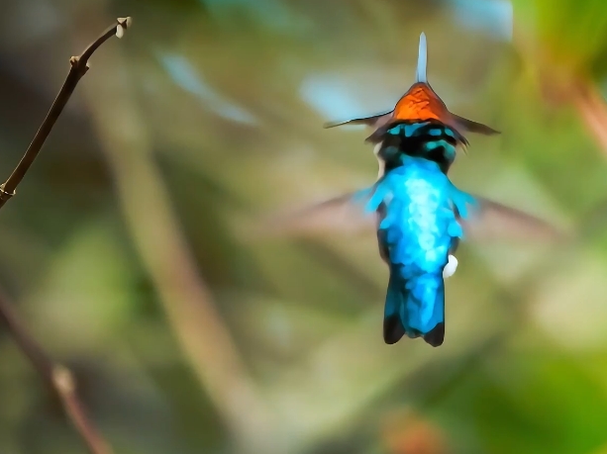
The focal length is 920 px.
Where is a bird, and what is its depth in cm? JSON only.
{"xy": [417, 209], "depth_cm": 15.5}
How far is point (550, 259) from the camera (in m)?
0.168
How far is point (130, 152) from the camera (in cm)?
16.8
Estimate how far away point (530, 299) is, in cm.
16.8
